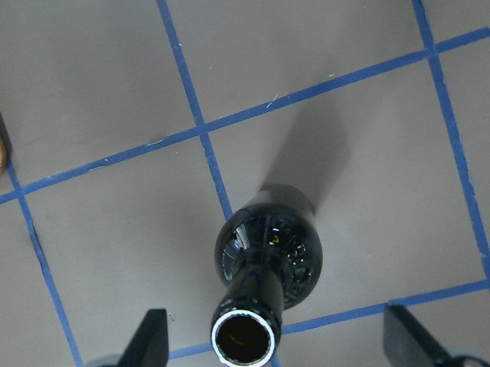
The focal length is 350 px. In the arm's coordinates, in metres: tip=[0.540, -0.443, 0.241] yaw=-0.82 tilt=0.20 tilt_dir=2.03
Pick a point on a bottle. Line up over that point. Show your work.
Bottle: pixel (267, 264)
Where the gripper would land: (274, 309)
Gap right in the picture ≈ -0.010 m
Gap up in the picture ≈ 0.009 m
Picture right, in the arm's axes = (cos(yaw), sin(yaw)) = (cos(-0.82), sin(-0.82)) = (0.682, -0.731)
Picture up, in the arm's axes = (-sin(yaw), cos(yaw)) = (0.731, 0.682)
Move = gap right × picture right + gap up × picture up = -0.010 × (0.682, -0.731) + 0.009 × (0.731, 0.682) = (0.000, 0.013) m
Target = tip + move = (0.540, -0.443) + (0.000, 0.013) = (0.540, -0.430) m
Length of the move = √(0.000² + 0.013²) = 0.013 m
Lined up to begin with (within 0.02 m)? 0.013 < 0.02, so yes
